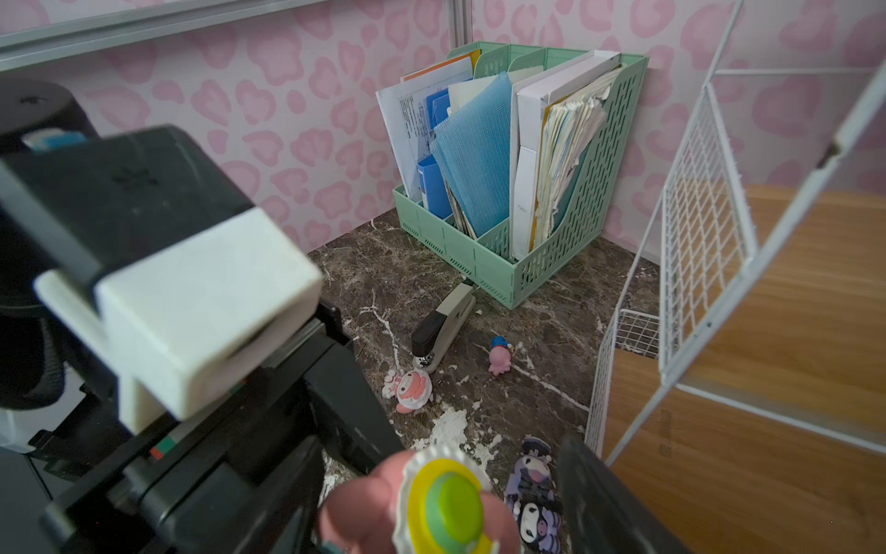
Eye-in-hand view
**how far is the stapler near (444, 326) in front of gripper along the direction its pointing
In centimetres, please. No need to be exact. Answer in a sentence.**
Measured along the approach axis, the fingertips are short of the stapler near (444, 326) by 31 cm.

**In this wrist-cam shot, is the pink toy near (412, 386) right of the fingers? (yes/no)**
no

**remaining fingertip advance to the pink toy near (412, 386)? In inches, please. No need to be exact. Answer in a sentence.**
The forward distance from the fingertips along the approach axis to the pink toy near (412, 386) is 9 in.

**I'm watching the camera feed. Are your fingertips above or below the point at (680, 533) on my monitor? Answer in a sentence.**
In the picture, the fingertips are above the point at (680, 533).

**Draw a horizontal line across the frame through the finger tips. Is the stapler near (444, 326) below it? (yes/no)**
No.

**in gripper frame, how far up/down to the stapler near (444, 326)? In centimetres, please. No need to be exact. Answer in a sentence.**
For the arm to point straight at the stapler near (444, 326), its up/down shift in the end effector's frame is 17 cm down.

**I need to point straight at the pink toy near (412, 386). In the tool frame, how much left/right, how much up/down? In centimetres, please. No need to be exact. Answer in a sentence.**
The sideways and vertical offset from the gripper's axis to the pink toy near (412, 386) is 4 cm to the left and 20 cm down.

